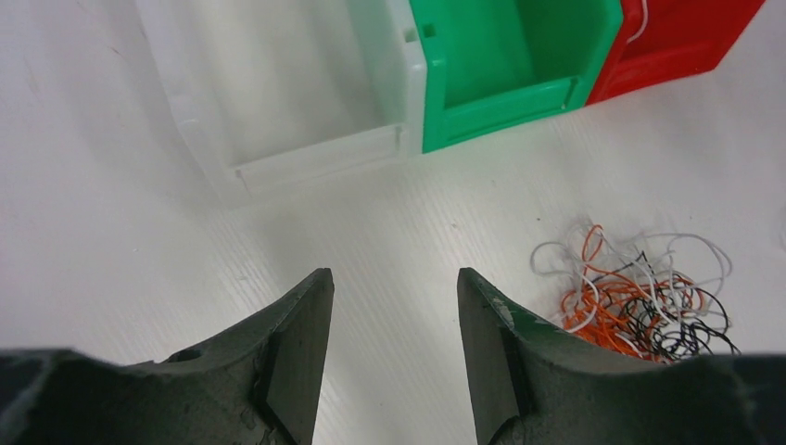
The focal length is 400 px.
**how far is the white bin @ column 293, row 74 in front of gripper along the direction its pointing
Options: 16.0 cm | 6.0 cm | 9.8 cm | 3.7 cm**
16.0 cm

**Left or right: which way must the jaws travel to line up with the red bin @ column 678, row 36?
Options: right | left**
right

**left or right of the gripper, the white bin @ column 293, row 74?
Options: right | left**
left

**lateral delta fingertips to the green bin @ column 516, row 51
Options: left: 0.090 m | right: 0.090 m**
right: 0.090 m

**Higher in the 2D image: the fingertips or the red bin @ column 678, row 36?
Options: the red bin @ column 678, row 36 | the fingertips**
the red bin @ column 678, row 36

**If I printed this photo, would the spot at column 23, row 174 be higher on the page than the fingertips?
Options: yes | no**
yes

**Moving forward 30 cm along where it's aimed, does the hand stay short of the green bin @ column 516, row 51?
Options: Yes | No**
No

